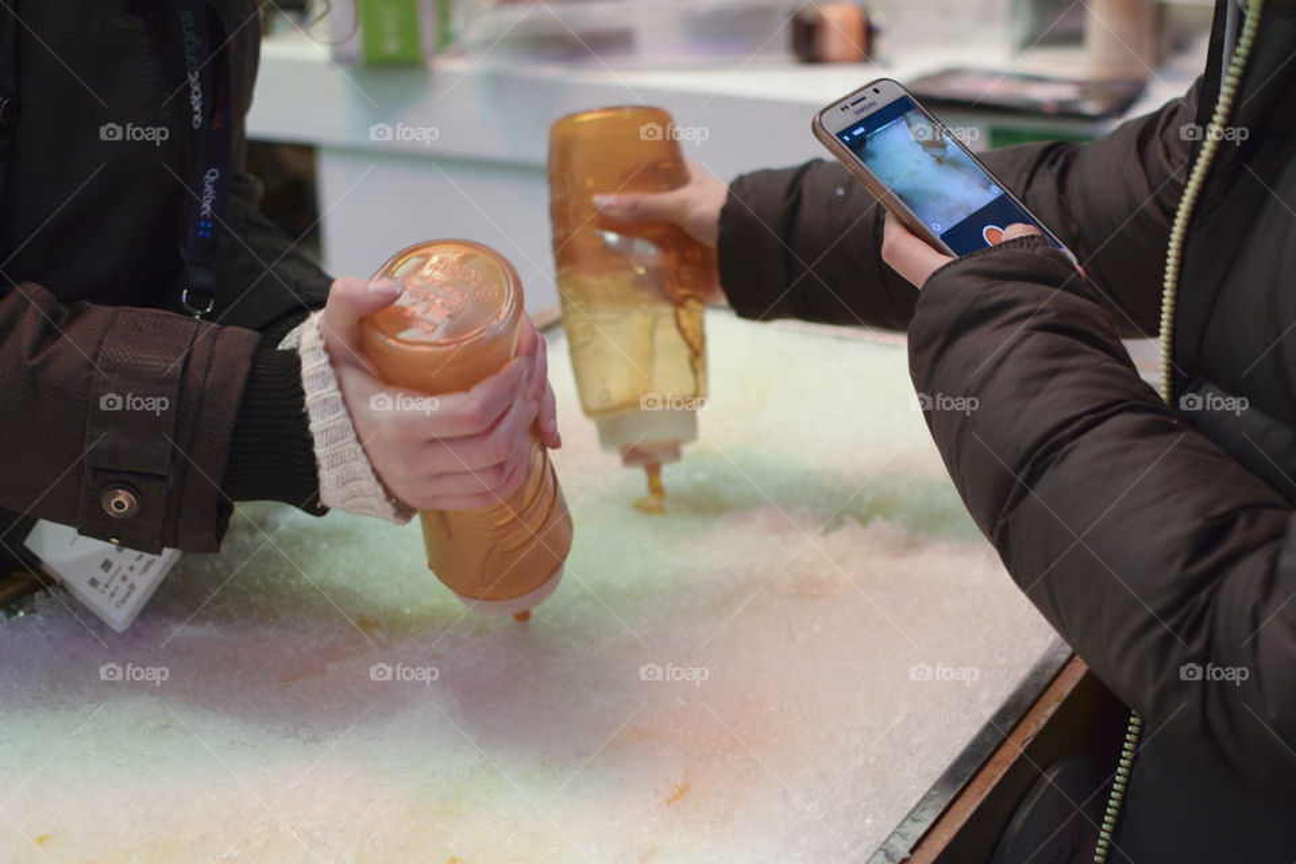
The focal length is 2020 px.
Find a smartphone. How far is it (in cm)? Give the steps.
Pixel: (920, 170)
Edge pixels: (833, 103), (1073, 262)
Size in the image = √((1073 − 833)² + (262 − 103)²) = 288 px
True size ≈ 12.8 cm
Distance from the camera = focal length × true size / size in the image = 2020 × 12.8 / 288 = 89.8 cm
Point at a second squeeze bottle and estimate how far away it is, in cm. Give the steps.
Pixel: (631, 288)
Edge pixels: (602, 110), (659, 510)
Size in the image = √((659 − 602)² + (510 − 110)²) = 404 px
True size ≈ 21.8 cm
Distance from the camera = focal length × true size / size in the image = 2020 × 21.8 / 404 = 109.0 cm
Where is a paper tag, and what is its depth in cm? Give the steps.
Pixel: (100, 571)
Edge pixels: (26, 539), (151, 594)
Size in the image = √((151 − 26)² + (594 − 539)²) = 137 px
True size ≈ 6.4 cm
Distance from the camera = focal length × true size / size in the image = 2020 × 6.4 / 137 = 94.4 cm
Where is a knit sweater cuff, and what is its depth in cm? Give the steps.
Pixel: (340, 439)
Edge pixels: (303, 326), (367, 515)
Size in the image = √((367 − 303)² + (515 − 326)²) = 200 px
True size ≈ 8.6 cm
Distance from the camera = focal length × true size / size in the image = 2020 × 8.6 / 200 = 86.9 cm
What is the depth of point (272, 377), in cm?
87.7
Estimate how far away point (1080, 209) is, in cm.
102.2
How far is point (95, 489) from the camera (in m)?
0.869
